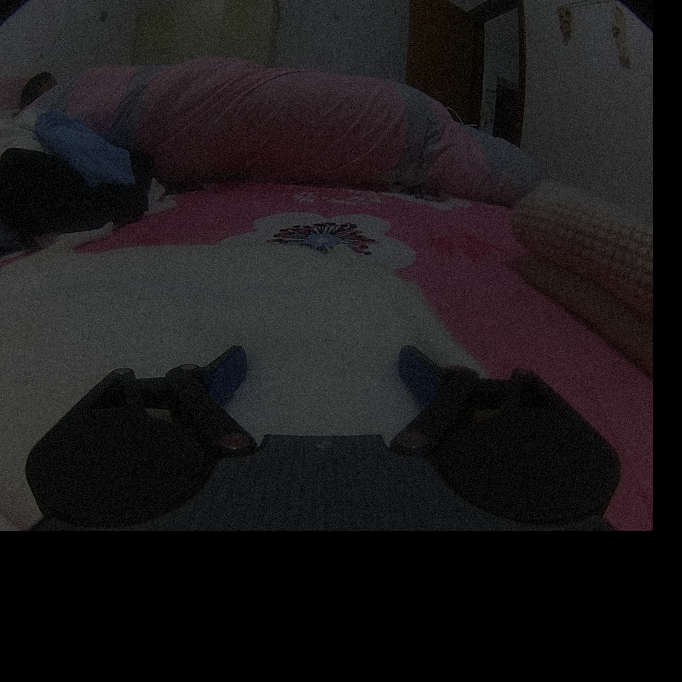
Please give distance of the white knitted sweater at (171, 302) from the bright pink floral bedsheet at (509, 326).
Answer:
Taking depth into account, the white knitted sweater at (171, 302) and the bright pink floral bedsheet at (509, 326) are 25.8 centimeters apart.
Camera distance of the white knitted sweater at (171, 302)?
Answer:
The photo places the white knitted sweater at (171, 302) at a depth of 15.3 centimeters.
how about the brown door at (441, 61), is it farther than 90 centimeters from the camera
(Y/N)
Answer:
Y
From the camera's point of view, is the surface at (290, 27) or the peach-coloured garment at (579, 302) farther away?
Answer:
Of the peach-coloured garment at (579, 302) and the surface at (290, 27), the more remote from the camera is the surface at (290, 27).
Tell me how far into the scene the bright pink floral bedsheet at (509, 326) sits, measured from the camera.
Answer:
As far as I can tell, the bright pink floral bedsheet at (509, 326) is 22.7 centimeters from the camera.
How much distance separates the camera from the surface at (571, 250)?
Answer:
The surface at (571, 250) sits 24.4 centimeters from the camera.
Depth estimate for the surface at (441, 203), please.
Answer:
The photo places the surface at (441, 203) at a depth of 62.8 centimeters.
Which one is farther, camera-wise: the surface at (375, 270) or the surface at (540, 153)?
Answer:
In this photo, of the surface at (375, 270) and the surface at (540, 153), the more distant one is the surface at (540, 153).
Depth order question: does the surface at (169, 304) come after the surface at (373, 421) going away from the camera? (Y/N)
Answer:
Y
